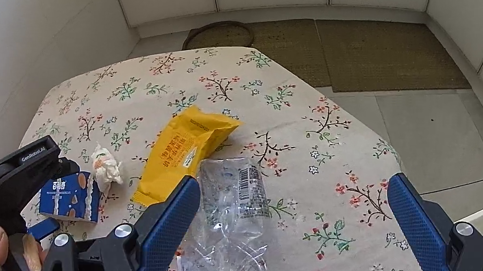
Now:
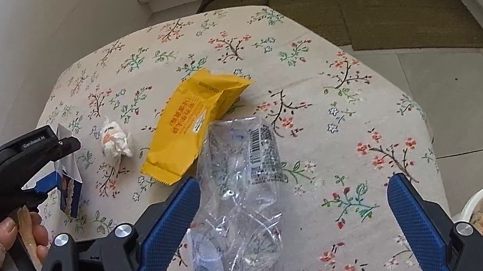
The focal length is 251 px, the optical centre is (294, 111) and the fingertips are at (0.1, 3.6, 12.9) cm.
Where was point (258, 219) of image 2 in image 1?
[245, 250]
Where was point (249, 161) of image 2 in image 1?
[238, 198]
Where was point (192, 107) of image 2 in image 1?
[182, 143]
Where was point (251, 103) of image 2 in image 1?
[238, 143]
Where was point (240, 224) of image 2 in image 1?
[229, 254]
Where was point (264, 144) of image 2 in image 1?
[252, 183]
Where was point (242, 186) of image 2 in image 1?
[231, 219]
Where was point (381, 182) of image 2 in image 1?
[358, 218]
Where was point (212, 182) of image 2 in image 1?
[202, 214]
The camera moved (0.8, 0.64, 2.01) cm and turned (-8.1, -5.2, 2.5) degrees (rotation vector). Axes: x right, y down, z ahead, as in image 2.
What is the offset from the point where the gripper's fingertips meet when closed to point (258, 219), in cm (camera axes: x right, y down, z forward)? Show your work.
Same point in image 1: (245, 250)
Lens distortion: too large to triangulate
Depth ≈ 15.7 cm
Right of the camera ≈ -2.4 cm
Down from the camera ≈ 7.4 cm
From the fingertips = (right, down, depth) - fingertips = (-2.4, 7.4, 15.7) - (0.1, 3.6, 12.9) = (-2.5, 3.8, 2.8) cm
Would closing now pinch that exact spot? no
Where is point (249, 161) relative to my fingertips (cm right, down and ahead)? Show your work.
Same point in image 1: (238, 198)
Lens distortion: too large to triangulate
Depth ≈ 17.5 cm
Right of the camera = (x - centre x) · depth / focal length = (249 - 294) · 17.5 / 251 = -3.1 cm
Down from the camera = (y - centre y) · depth / focal length = (161 - 111) · 17.5 / 251 = 3.5 cm
From the fingertips = (right, down, depth) - fingertips = (-3.1, 3.5, 17.5) - (0.1, 3.6, 12.9) = (-3.2, -0.1, 4.6) cm
Would closing now pinch that exact spot? no
